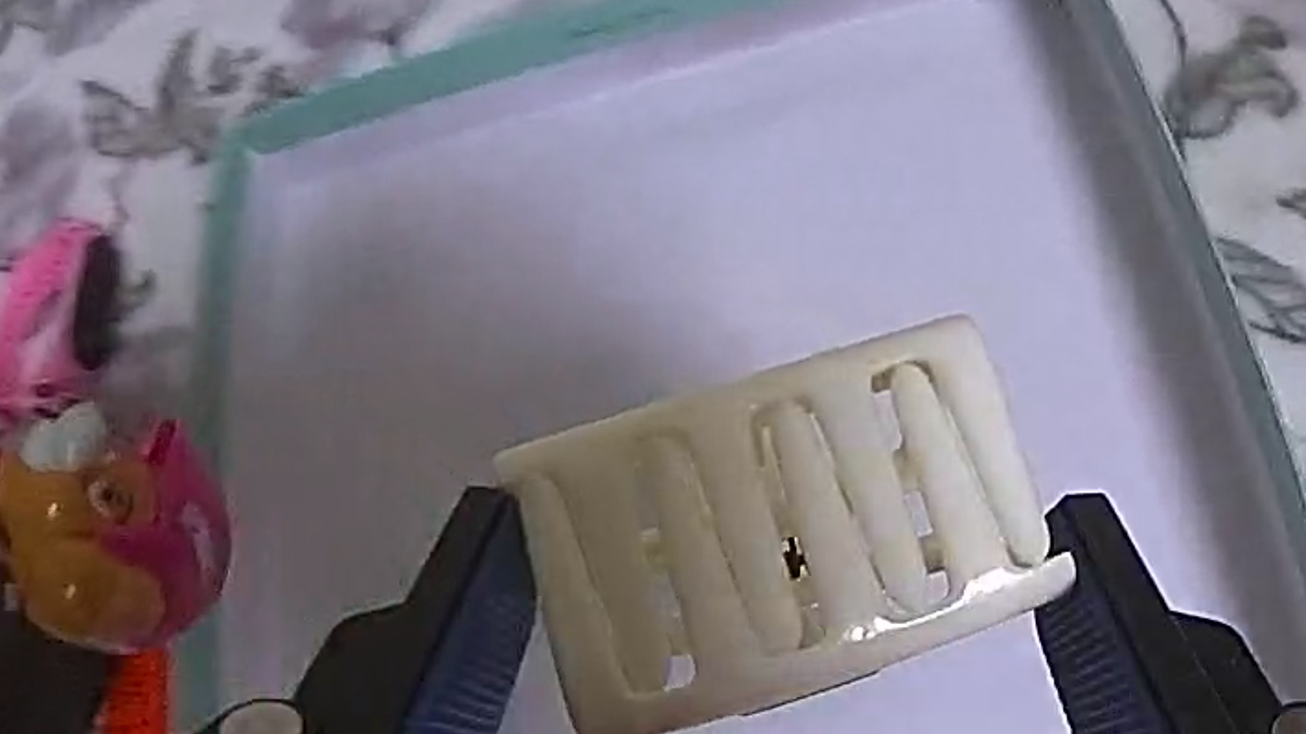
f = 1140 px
(1) Give a pixel on any tray, and its distance along the optical axis in millimetres.
Solution: column 1194, row 245, 222 mm
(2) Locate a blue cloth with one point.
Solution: I don't see a blue cloth.
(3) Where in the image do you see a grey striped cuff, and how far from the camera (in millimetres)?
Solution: I can't see the grey striped cuff here.
